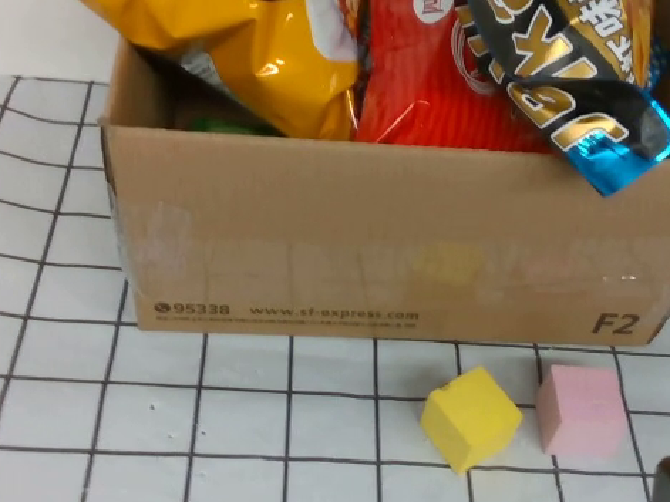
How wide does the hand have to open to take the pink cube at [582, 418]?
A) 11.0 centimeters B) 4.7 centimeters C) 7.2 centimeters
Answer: B)
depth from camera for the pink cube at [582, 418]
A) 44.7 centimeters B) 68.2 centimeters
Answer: A)
